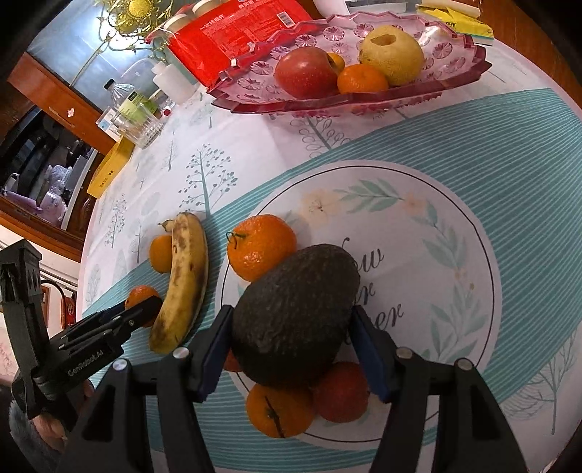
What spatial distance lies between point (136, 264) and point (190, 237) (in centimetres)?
14.1

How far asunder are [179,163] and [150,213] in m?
0.082

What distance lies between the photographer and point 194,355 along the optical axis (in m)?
0.075

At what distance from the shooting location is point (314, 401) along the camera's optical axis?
9.2 centimetres

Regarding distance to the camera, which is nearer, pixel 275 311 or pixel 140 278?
pixel 275 311

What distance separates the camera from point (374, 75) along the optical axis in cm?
13.9

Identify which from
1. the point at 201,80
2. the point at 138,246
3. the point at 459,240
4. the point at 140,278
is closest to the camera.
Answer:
the point at 459,240

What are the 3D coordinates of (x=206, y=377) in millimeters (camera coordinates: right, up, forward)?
(-32, -47, 68)

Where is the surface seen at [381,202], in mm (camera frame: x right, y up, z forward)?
(62, 33, 143)

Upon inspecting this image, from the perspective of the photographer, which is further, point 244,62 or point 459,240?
point 244,62

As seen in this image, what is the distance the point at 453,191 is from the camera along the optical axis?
123 mm

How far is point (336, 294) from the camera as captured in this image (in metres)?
0.099

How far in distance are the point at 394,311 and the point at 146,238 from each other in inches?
11.11

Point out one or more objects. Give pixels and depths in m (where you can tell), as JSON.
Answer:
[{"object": "dark avocado", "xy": [294, 312], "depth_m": 0.090}, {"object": "pink glass bowl", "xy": [454, 65]}, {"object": "mandarin", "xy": [361, 78], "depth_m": 0.141}, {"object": "red apple", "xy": [305, 73], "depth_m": 0.155}, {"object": "white plate", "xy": [436, 254], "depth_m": 0.117}, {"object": "yellow apple", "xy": [393, 58]}]

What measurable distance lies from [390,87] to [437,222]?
14.6cm

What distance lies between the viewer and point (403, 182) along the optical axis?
0.460 feet

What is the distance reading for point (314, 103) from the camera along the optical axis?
0.103 meters

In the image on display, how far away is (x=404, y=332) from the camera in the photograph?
111 millimetres
